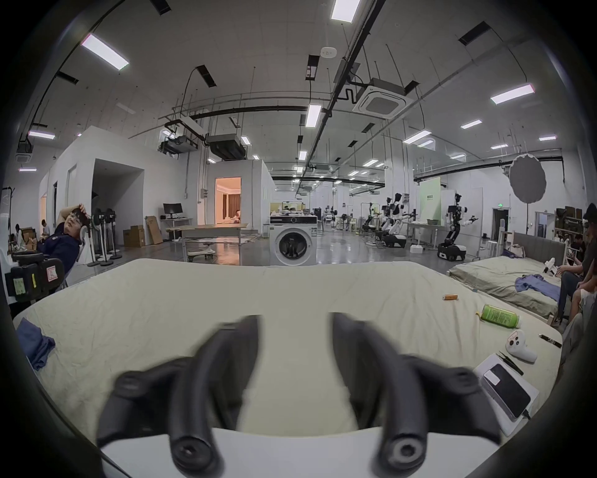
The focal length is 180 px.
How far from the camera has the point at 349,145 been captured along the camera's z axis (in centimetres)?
868.7

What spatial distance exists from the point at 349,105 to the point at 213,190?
632.5cm

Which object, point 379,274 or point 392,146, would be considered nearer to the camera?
point 379,274

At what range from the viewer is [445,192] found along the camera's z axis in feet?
12.465

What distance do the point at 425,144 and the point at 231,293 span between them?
10.384 meters

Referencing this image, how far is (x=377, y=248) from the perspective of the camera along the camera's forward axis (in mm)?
4534

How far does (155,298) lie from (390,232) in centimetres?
512.3

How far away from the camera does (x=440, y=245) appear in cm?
324.2

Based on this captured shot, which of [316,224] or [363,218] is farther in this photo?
[363,218]

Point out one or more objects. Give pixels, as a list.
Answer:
- crumpled blue garment (34, 344)
- green bottle (499, 316)

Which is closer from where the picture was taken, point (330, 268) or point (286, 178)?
point (330, 268)

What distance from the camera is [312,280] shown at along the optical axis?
2.564ft

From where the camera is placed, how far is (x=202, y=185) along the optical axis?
6.005 metres

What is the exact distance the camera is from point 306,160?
803.5cm

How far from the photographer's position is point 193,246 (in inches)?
189.36

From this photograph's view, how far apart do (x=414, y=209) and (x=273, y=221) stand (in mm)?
6315

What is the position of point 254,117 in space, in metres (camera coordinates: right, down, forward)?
(-1.920, -5.326, 6.358)

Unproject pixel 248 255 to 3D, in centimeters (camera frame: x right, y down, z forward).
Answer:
(-108.7, 34.8, 373.3)
